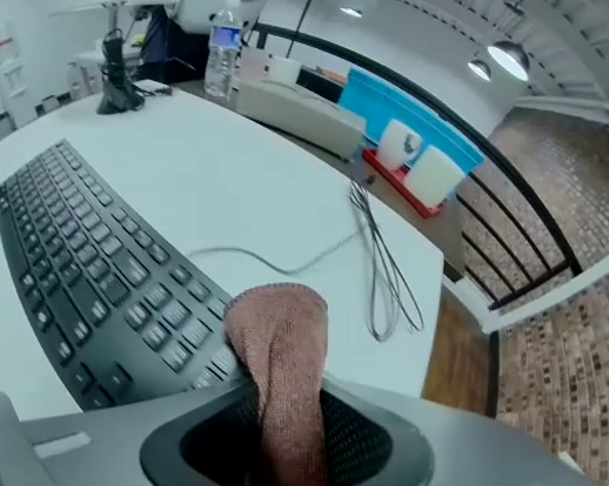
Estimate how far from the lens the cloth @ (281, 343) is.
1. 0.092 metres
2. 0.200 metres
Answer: 1.
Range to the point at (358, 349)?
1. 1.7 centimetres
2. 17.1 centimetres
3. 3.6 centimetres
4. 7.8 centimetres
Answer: 2.
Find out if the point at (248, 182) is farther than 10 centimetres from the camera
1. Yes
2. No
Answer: 1.
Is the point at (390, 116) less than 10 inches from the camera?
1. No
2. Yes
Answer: 1.
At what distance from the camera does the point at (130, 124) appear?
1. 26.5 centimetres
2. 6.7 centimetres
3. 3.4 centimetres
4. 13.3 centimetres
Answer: 1.
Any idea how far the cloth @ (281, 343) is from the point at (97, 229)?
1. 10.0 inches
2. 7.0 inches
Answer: 2.
